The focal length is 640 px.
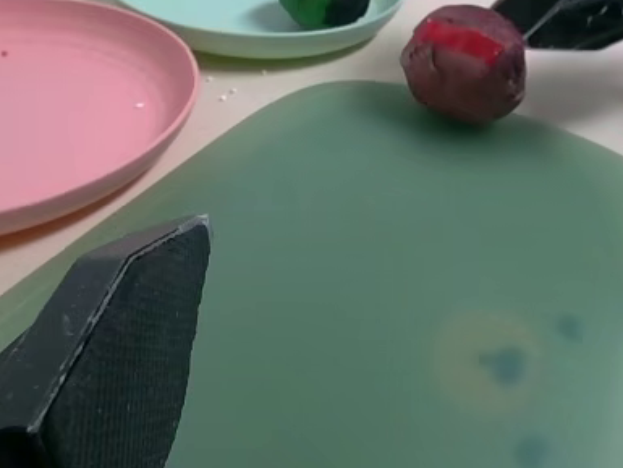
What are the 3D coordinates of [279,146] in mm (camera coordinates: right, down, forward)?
(-15, -41, 300)

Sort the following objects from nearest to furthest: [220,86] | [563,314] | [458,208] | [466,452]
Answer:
[466,452] → [563,314] → [458,208] → [220,86]

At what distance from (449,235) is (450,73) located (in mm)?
85

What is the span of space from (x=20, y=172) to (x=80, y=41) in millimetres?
114

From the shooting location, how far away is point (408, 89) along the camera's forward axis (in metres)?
0.346

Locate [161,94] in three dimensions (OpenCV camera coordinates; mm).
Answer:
(-74, -69, 320)

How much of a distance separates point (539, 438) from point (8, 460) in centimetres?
16.5

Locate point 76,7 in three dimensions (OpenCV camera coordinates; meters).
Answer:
(-0.129, -0.126, 0.356)

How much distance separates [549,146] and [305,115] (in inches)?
4.88

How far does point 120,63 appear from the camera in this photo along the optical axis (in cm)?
34.4

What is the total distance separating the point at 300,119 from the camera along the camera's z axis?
319mm

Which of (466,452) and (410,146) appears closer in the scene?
(466,452)

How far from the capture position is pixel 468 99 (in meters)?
0.297

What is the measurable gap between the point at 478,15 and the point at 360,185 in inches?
4.06

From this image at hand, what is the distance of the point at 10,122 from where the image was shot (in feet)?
0.997

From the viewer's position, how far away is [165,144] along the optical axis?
274mm

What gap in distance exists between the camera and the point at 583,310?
22.8cm

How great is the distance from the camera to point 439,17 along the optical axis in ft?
0.974

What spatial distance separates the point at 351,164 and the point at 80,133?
124 millimetres

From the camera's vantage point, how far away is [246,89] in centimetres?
34.4

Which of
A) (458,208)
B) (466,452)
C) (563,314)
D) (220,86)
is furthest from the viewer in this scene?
(220,86)

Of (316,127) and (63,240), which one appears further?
(316,127)
